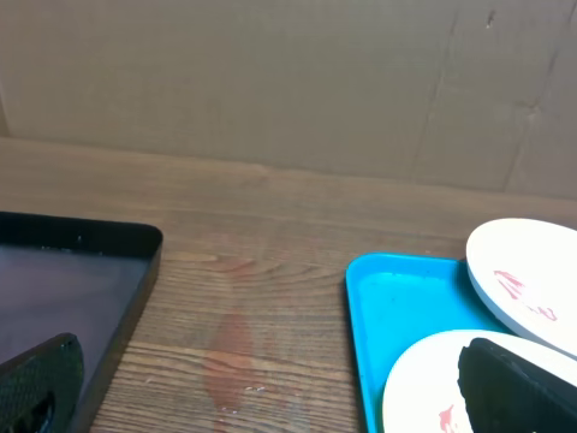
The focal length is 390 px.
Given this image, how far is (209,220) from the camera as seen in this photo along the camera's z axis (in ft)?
1.522

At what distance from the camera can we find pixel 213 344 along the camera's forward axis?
0.305 m

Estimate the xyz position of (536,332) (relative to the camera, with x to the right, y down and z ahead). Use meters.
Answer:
(0.198, 0.093, 0.318)

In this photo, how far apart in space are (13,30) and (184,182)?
1.125 ft

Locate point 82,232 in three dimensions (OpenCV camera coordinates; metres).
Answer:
(-0.197, 0.016, 0.363)

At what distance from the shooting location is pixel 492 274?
0.390 meters

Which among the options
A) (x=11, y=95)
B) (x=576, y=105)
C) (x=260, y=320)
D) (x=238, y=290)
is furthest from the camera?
(x=11, y=95)

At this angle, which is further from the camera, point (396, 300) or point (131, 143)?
point (131, 143)

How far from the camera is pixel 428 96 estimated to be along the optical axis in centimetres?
56.3

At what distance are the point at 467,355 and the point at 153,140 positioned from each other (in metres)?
0.609

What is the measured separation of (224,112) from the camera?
1.946 ft

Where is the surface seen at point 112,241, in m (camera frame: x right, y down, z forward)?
(-0.169, 0.024, 0.367)

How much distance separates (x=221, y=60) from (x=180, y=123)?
0.117 m

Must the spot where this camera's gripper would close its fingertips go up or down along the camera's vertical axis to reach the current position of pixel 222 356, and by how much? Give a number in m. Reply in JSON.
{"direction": "down", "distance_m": 0.073}

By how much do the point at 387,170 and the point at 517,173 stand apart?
0.195 meters

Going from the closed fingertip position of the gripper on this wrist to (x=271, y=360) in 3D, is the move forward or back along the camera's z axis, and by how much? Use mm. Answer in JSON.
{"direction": "forward", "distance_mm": 203}

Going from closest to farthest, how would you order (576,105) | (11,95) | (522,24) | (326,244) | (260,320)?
1. (260,320)
2. (326,244)
3. (522,24)
4. (576,105)
5. (11,95)

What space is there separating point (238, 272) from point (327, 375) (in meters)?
0.138

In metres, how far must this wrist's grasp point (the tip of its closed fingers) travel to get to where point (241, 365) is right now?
0.213

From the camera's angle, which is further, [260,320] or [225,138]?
[225,138]

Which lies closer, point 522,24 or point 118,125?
point 522,24

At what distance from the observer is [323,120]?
0.589m

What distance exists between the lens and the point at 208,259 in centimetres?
39.8

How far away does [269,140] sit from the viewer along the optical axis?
0.608m

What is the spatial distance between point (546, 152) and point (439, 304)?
367mm

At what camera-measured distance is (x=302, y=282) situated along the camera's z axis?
383 mm

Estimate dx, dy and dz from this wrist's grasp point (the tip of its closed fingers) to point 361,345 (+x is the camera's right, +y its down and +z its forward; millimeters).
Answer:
(61, 67, 211)
